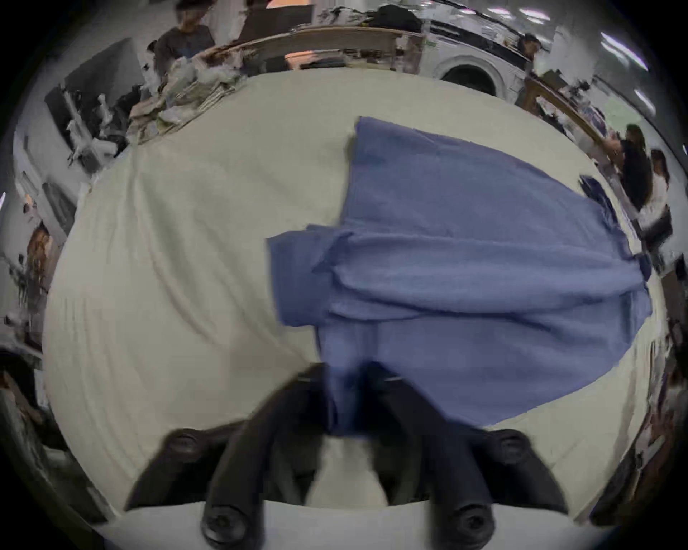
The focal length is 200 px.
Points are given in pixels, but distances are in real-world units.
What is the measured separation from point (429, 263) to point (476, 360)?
63 mm

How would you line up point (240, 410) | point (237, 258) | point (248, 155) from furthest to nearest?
point (248, 155)
point (237, 258)
point (240, 410)

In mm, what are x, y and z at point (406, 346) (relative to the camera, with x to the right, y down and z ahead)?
(32, 37, 100)

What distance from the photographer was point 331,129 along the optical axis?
19.4 cm

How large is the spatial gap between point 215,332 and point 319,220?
0.334 ft

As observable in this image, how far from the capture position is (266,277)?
0.399 ft

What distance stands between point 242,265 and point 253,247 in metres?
0.015

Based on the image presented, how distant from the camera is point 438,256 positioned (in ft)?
0.354

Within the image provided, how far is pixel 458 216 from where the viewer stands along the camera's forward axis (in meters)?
0.129

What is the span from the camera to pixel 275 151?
177 mm

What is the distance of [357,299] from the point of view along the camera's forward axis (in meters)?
0.103

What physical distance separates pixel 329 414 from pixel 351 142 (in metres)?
0.227

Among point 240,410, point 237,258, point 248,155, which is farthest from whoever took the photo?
point 248,155

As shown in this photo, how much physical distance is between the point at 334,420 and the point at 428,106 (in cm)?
41.9

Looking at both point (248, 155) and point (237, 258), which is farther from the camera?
point (248, 155)

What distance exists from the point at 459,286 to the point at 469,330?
28 millimetres

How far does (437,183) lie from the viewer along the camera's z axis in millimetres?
138

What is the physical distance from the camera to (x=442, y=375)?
0.094 meters

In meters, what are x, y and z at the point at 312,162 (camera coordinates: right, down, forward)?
(-0.029, -0.103, 0.166)

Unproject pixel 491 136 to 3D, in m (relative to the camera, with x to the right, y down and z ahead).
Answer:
(0.231, -0.219, 0.214)

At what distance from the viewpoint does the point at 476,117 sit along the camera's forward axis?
0.248 metres

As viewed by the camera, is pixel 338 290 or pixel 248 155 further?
pixel 248 155

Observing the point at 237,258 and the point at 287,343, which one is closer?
the point at 287,343
